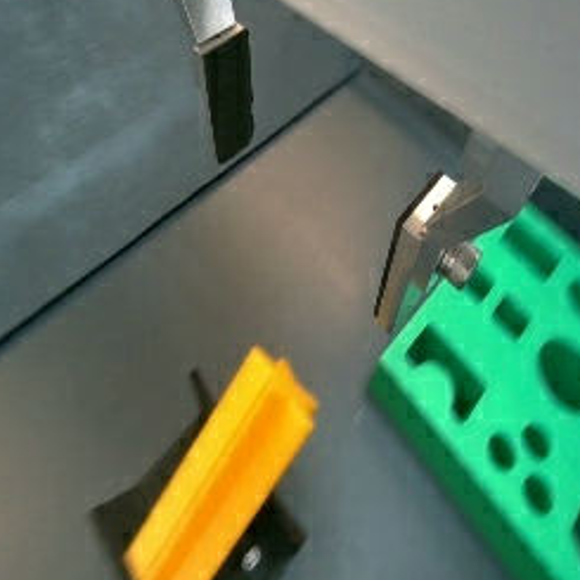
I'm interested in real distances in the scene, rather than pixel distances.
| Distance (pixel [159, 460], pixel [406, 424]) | 0.216 m. |
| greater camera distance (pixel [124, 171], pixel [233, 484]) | Pixel [124, 171]. |
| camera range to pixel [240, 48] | 0.142 m. |
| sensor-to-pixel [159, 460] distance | 0.314 m. |
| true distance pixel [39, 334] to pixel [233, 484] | 0.254 m. |
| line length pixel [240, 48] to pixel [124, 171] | 0.298 m. |
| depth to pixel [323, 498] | 0.317 m. |
